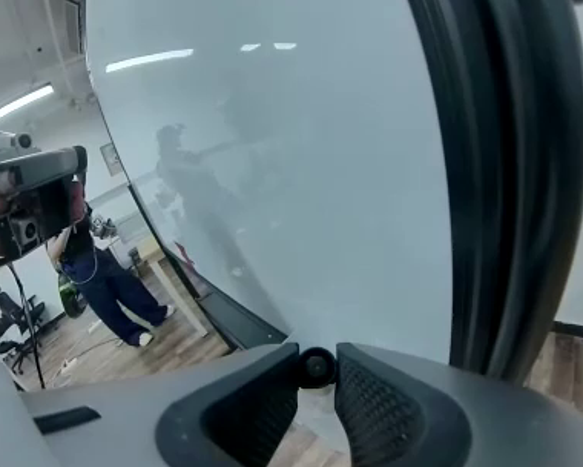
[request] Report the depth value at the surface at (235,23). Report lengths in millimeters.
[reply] Around 95 mm.
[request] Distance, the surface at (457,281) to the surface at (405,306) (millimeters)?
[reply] Around 40 mm.
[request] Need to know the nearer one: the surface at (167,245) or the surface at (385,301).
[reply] The surface at (385,301).
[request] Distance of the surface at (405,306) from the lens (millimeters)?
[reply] Around 111 mm.
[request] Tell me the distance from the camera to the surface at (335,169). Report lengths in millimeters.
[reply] Around 100 mm.
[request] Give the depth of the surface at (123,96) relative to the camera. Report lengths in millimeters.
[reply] Around 352 mm.
